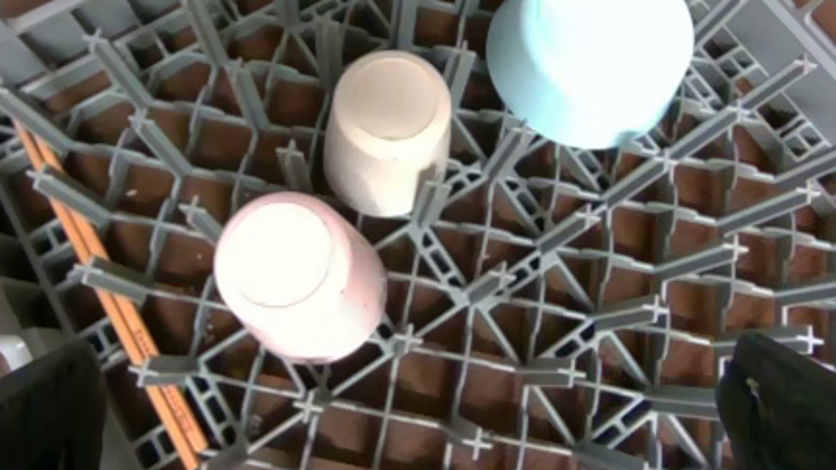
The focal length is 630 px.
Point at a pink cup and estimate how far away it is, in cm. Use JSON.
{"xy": [298, 265], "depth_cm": 25.2}
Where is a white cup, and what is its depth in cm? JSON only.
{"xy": [389, 124], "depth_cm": 29.9}
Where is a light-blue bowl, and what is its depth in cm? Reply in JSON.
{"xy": [591, 28], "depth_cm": 33.7}
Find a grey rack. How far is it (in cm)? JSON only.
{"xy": [784, 215], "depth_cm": 39.0}
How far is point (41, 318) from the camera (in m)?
0.346
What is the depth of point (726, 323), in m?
0.377
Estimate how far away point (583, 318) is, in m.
0.365
